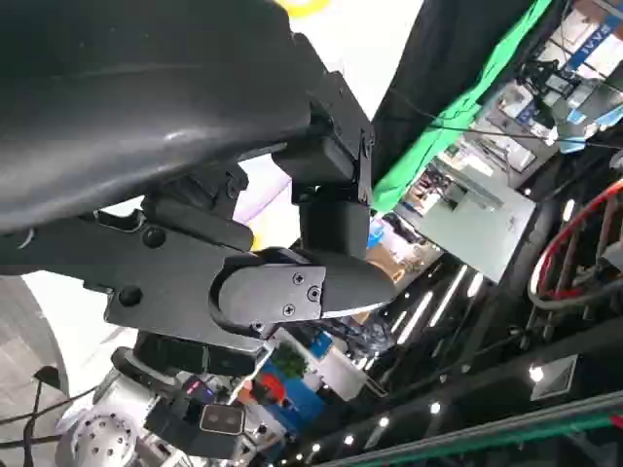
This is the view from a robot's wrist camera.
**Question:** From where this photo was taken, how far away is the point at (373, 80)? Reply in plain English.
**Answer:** Roughly 0.54 m.

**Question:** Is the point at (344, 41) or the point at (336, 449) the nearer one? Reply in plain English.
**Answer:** It looks like the point at (344, 41) is nearer.

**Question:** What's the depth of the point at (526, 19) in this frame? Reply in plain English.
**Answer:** The point at (526, 19) sits about 0.68 m away.

